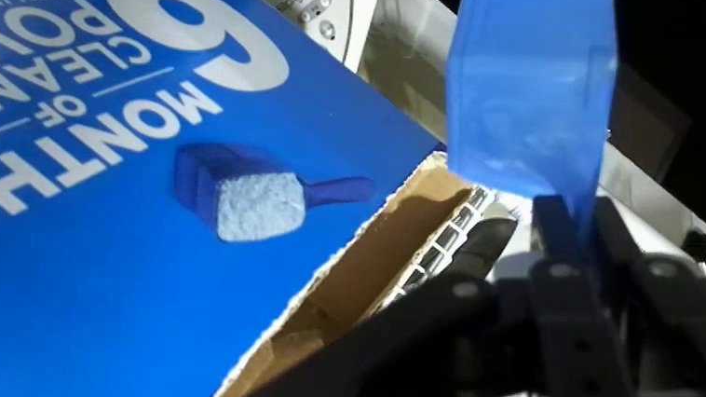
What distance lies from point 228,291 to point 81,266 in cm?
4.3

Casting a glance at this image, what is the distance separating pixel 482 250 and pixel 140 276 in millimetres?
443

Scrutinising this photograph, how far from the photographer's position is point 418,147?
0.37 m

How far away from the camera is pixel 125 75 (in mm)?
280

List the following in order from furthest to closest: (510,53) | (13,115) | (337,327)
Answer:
(337,327)
(13,115)
(510,53)

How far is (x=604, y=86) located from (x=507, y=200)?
1.715 ft

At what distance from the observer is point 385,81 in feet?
3.27

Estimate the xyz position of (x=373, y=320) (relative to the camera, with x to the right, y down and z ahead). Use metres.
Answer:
(0.004, 0.020, 0.113)

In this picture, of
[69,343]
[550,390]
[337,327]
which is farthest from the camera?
[337,327]

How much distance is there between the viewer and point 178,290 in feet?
0.71

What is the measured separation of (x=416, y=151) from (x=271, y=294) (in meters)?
0.15

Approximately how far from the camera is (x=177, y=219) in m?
0.24

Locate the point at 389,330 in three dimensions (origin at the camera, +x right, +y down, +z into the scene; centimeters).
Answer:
(0.6, 2.1, 10.9)

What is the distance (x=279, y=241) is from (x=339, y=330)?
0.18 m

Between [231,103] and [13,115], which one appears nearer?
[13,115]

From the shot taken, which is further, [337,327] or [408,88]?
[408,88]

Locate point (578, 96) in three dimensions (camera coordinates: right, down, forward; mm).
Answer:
(51, -23, 148)

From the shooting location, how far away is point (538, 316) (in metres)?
0.10

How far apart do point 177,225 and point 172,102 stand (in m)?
0.07

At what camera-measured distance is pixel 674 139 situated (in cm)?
353.4

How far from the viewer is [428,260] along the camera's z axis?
1.774 ft

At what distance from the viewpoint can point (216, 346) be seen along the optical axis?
21.1 centimetres

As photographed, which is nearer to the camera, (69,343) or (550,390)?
(550,390)
